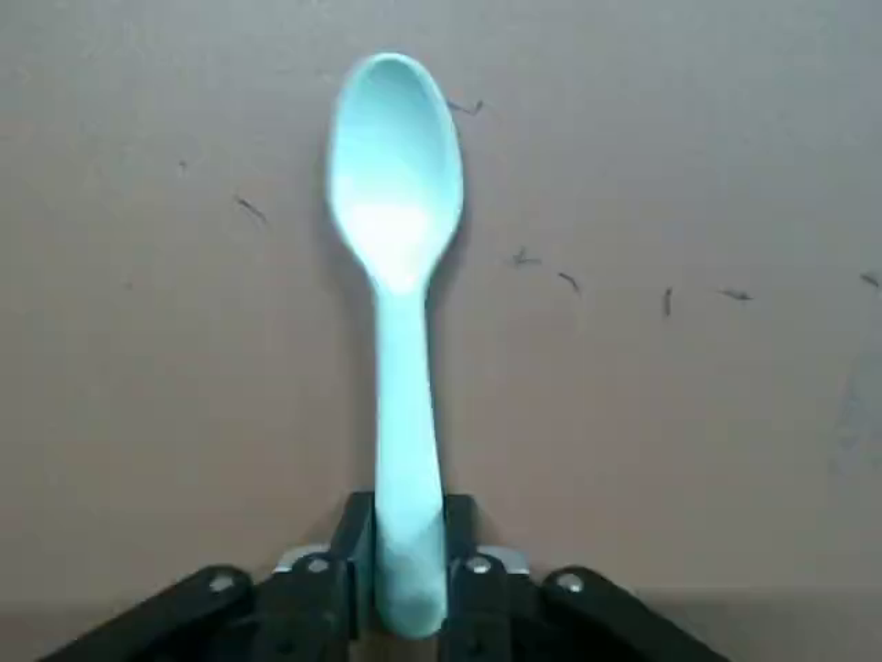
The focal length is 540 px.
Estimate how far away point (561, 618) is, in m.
0.10
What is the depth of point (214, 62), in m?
0.14
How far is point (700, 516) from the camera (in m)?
0.15
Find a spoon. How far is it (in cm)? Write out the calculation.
Pixel: (393, 159)
Edges: (394, 54), (394, 632)
Size in pixels = 632 - 54 = 578 px
Real size ≈ 14.2 cm
Depth = focal length · real size / size in pixels = 540 · 14.2 / 578 = 13.3 cm
